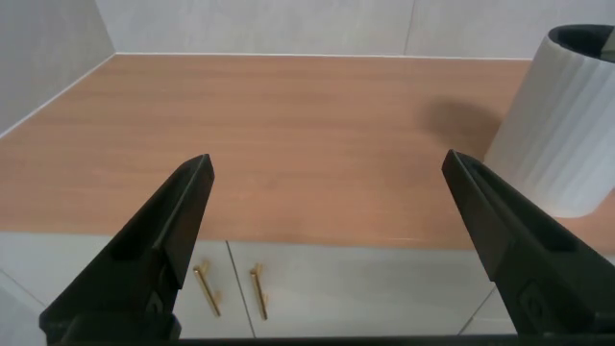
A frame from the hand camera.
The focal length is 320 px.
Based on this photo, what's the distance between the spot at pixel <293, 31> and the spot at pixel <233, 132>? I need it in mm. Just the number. 380
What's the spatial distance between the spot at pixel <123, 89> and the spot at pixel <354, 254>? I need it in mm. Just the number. 625
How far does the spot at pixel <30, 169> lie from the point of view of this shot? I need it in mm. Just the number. 493
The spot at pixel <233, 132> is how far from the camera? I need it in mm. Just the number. 563
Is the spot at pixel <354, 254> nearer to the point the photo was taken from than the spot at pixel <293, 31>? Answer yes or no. Yes.
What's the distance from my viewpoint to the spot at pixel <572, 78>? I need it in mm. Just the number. 317
